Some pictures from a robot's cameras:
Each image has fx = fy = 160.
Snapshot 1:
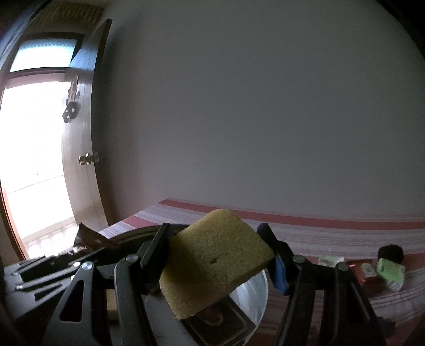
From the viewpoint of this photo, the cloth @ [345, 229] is 29 centimetres away.
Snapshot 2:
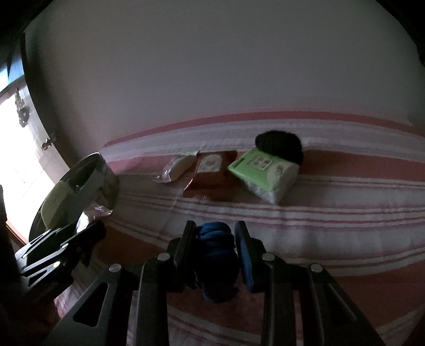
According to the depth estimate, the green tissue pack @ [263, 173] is 17 centimetres from the camera.
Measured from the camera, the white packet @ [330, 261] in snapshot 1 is 21 centimetres away.
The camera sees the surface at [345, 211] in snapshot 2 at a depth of 12 centimetres.
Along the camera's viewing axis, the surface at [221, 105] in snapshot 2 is 39 centimetres out.
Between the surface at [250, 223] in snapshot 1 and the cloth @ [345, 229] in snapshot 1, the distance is 25 centimetres.
